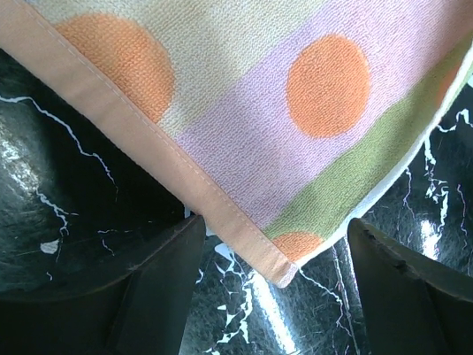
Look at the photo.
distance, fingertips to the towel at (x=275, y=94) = 0.06 m
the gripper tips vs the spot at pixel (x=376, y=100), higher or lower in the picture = lower
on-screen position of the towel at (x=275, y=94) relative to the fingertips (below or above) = above
